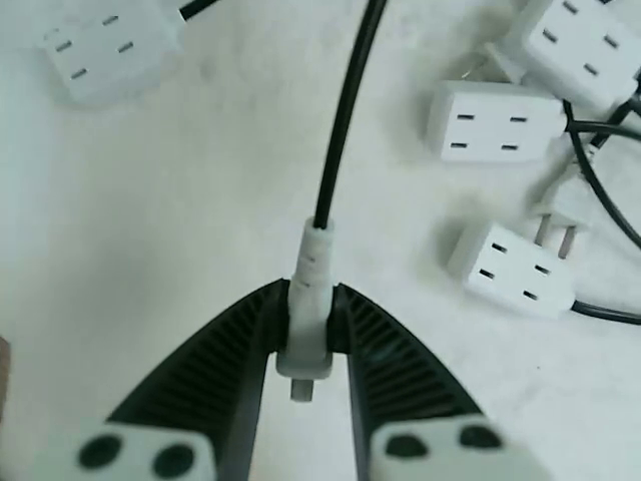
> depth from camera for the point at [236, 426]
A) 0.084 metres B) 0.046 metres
A
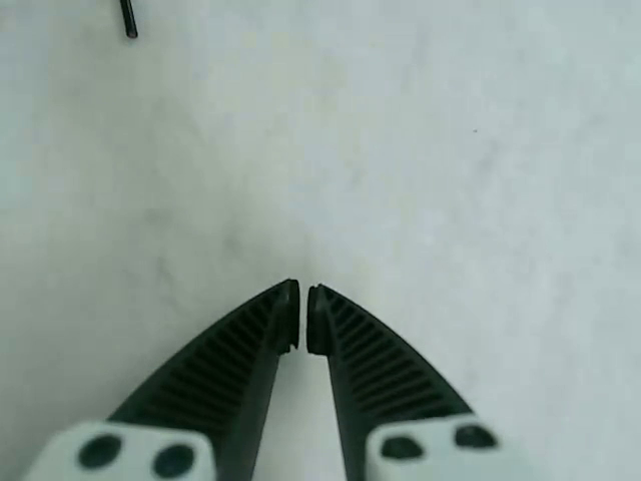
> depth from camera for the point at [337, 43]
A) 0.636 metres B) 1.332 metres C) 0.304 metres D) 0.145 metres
D
